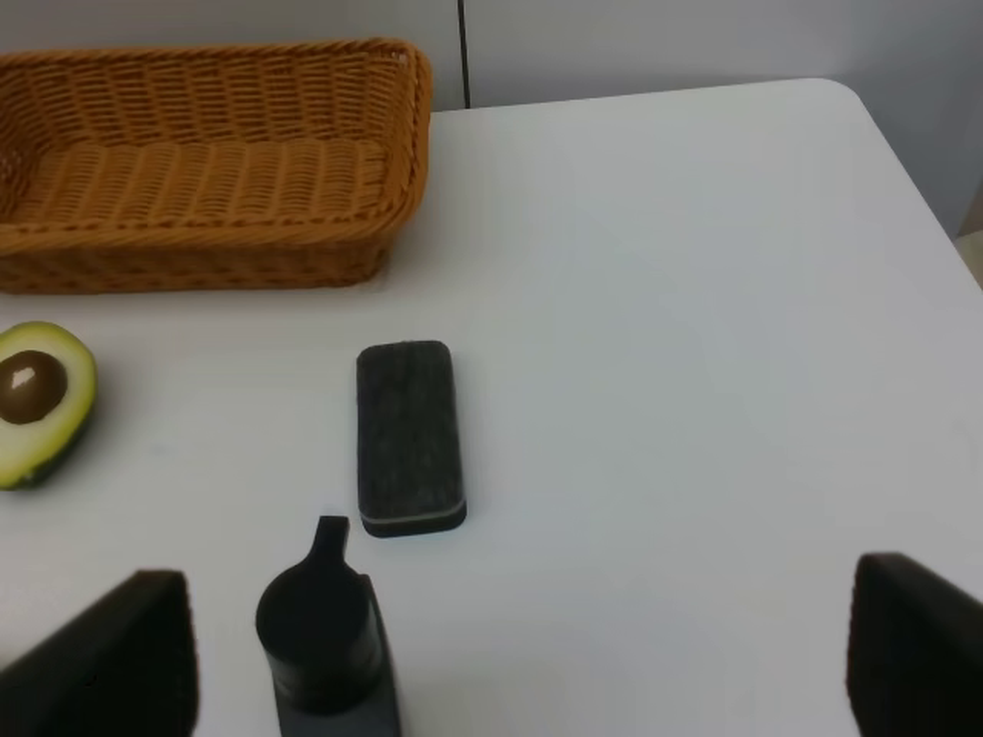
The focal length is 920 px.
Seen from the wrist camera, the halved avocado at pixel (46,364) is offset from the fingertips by 8.5 in left.
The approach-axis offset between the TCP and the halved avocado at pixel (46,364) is 12.5 in.
